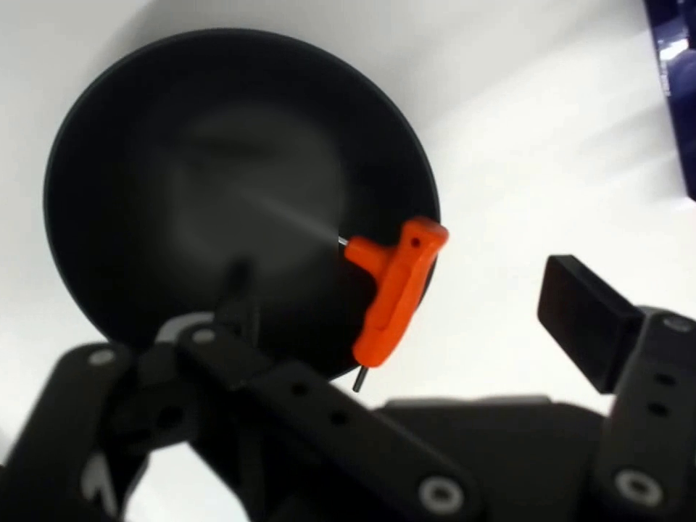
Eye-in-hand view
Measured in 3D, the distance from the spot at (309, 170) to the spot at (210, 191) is 1.9 inches.
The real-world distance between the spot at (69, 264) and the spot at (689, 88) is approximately 10.4 inches.
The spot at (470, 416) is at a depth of 3.6 inches.
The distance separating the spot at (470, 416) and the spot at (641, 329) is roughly 2.2 inches.
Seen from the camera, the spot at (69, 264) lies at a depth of 8.9 inches.
